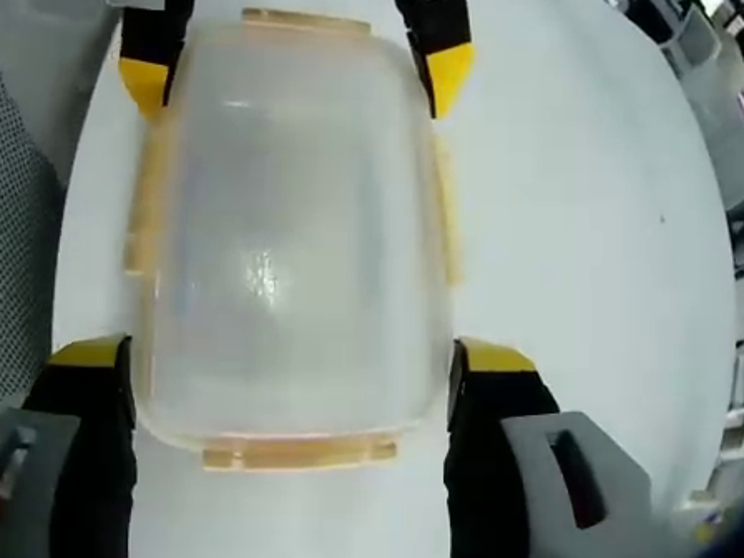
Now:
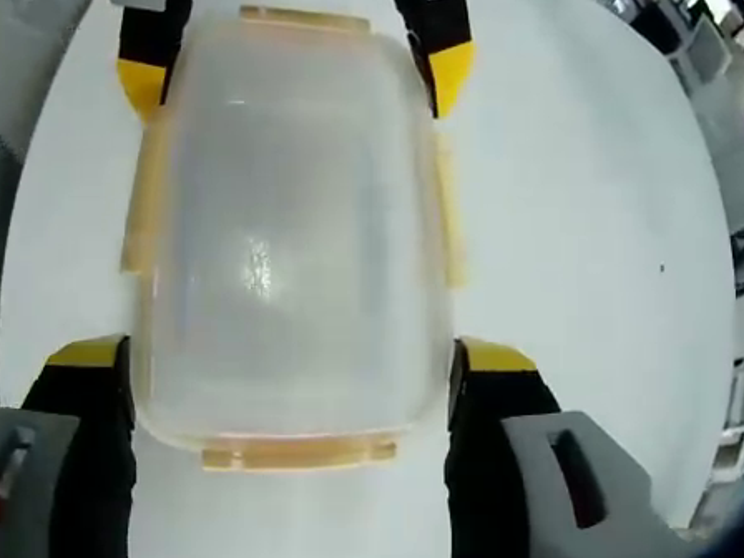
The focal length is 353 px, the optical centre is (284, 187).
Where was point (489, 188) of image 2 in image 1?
[507, 143]
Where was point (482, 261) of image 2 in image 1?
[509, 202]
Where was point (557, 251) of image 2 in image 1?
[569, 199]
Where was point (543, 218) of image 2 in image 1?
[555, 170]
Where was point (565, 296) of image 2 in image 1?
[580, 238]
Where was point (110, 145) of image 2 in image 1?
hidden
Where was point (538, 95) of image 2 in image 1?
[540, 71]
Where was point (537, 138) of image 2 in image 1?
[542, 105]
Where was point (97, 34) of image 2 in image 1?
hidden
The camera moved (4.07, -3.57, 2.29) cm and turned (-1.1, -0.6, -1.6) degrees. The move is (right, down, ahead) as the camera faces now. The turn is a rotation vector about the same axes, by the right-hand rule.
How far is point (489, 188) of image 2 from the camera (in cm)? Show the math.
Same point in image 1: (507, 143)
Lens distortion: too large to triangulate
Depth ≈ 21.5 cm
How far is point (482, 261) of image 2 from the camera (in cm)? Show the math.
Same point in image 1: (509, 202)
Lens distortion: too large to triangulate
Depth ≈ 19.5 cm
